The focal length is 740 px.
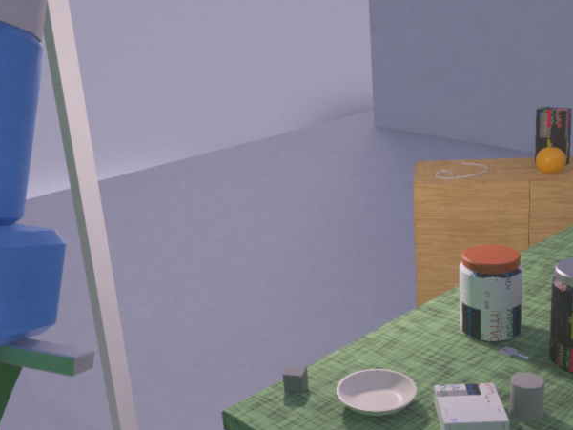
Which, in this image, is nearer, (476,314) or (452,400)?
(452,400)

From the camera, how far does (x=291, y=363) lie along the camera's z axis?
261.9cm

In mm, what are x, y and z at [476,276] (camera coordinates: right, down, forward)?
(265, 87, 1037)

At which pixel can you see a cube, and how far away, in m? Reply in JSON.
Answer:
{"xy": [295, 378], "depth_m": 0.968}

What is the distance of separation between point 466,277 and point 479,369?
0.131 meters

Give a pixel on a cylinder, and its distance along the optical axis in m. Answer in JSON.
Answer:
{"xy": [527, 397], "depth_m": 0.864}

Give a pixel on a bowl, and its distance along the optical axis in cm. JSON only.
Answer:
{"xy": [377, 391], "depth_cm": 95.6}

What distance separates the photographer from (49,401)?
250.0 centimetres

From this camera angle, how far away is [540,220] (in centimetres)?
211.7

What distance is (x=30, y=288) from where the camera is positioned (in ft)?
0.745

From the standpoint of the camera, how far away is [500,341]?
1.060 m

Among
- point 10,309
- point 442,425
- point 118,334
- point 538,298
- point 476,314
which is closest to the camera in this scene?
point 10,309

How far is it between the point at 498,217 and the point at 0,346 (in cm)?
203.6

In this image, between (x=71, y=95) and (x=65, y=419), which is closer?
(x=71, y=95)

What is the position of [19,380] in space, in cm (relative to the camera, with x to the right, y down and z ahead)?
(-95.8, 59.6, 265.4)

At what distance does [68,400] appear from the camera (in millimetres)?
2496

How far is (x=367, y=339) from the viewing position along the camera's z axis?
110.0 cm

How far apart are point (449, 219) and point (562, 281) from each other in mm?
1234

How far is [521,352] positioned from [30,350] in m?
0.915

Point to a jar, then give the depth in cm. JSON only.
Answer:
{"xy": [491, 293], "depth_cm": 103.3}

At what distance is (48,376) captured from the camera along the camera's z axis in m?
2.671
